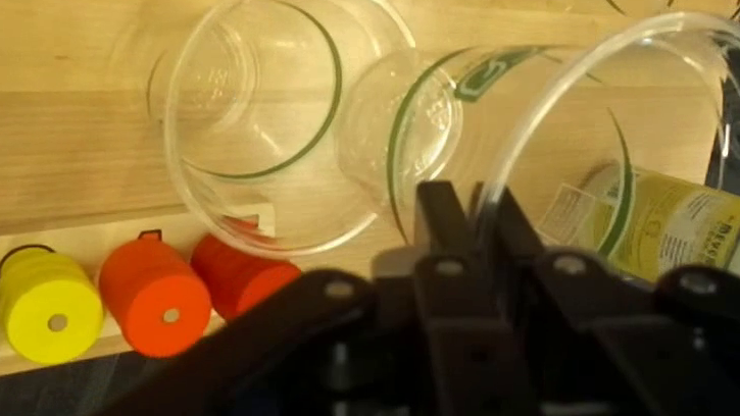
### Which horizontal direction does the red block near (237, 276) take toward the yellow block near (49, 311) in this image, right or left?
left

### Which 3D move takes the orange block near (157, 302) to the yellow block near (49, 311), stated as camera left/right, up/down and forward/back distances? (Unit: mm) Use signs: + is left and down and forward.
38, 2, -11

